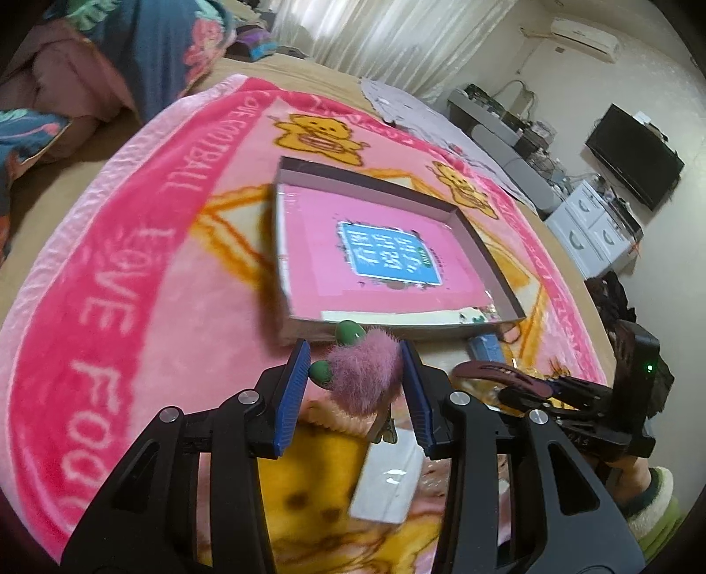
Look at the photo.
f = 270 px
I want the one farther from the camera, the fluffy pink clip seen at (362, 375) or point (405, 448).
Point (405, 448).
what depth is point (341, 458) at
Approx. 6.1 in.
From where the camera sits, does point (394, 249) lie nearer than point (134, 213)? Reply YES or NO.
NO.
